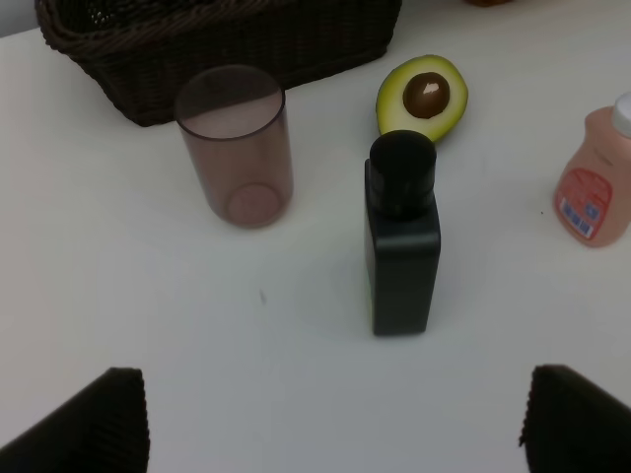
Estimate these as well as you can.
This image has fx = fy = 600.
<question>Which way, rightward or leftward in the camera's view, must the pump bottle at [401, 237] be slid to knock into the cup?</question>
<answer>leftward</answer>
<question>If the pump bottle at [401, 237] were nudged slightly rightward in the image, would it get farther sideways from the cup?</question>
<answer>yes</answer>
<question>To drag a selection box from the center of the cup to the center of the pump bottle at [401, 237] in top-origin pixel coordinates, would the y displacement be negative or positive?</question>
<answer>positive</answer>
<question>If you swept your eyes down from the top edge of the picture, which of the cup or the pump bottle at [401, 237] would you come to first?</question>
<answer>the cup</answer>
